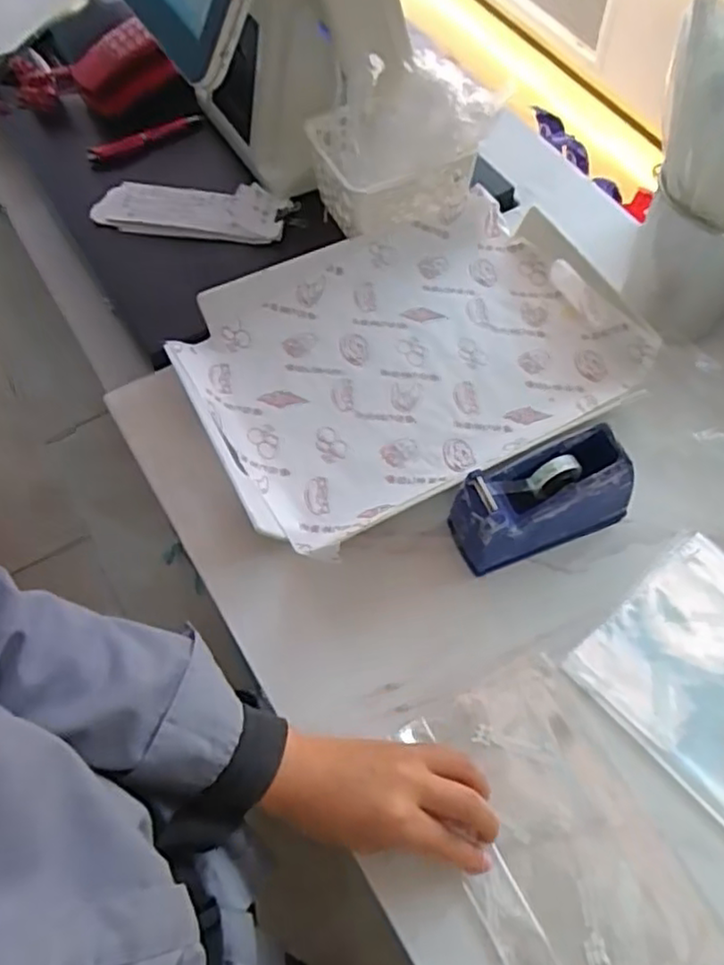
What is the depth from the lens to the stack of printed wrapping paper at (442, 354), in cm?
59.7
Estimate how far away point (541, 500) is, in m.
0.479
